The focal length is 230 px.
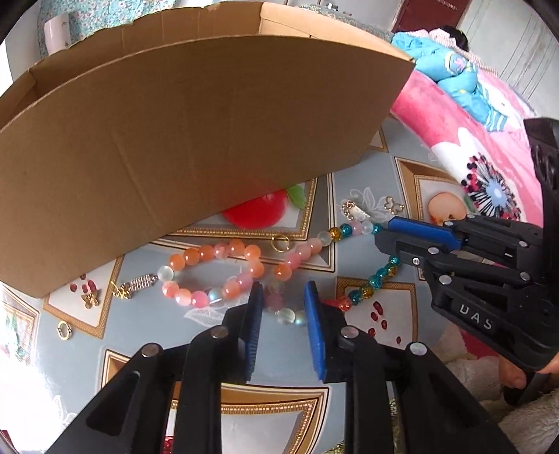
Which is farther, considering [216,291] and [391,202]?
[391,202]

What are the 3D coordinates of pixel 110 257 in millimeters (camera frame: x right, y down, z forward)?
(-107, 18, 114)

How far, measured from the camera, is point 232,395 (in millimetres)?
95

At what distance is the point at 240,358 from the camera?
0.065 metres

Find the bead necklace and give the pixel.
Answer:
(287, 316)

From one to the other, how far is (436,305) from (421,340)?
59mm

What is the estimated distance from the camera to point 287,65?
0.237 feet

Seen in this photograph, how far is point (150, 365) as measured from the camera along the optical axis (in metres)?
0.053

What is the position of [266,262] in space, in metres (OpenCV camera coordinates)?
(-0.008, 0.022, 0.138)

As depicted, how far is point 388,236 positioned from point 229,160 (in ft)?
0.369

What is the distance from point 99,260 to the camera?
0.108m

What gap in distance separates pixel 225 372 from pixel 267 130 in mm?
103

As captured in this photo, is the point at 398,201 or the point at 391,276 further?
the point at 398,201

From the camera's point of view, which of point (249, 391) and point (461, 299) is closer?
point (461, 299)

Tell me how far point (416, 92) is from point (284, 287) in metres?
0.402

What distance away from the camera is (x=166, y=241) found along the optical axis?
13.3cm

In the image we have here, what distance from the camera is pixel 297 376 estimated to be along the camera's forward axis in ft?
0.346

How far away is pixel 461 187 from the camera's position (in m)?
0.206
